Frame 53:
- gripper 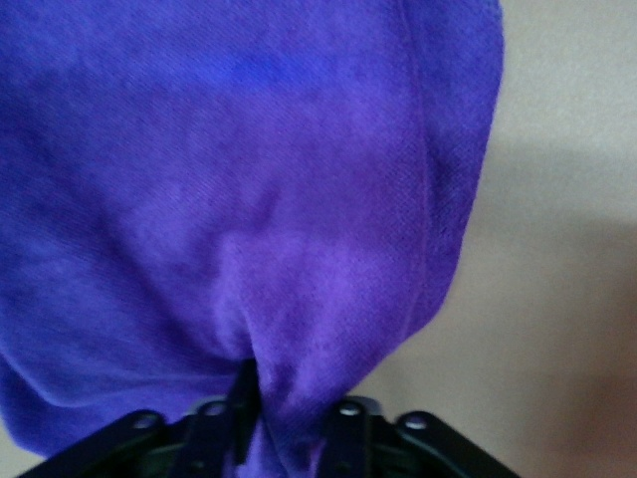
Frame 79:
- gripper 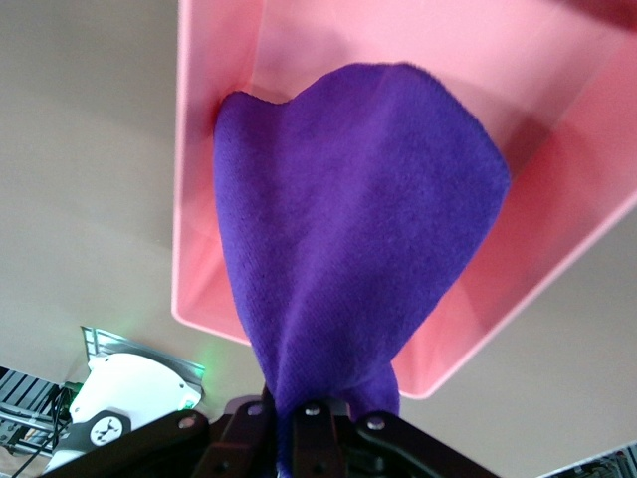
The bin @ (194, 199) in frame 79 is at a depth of 10.8 inches.
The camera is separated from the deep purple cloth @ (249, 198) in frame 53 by 5.0 inches.
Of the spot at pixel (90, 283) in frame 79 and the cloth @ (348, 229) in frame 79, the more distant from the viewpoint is the spot at pixel (90, 283) in frame 79.
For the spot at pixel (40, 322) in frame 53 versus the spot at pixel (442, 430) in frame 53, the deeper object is the spot at pixel (40, 322) in frame 53.
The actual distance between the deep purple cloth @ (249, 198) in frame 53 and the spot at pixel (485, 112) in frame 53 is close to 3.1 inches.
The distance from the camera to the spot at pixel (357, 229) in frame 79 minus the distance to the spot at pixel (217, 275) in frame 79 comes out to -9.4 inches.
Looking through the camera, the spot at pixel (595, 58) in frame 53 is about 4.6 inches away.
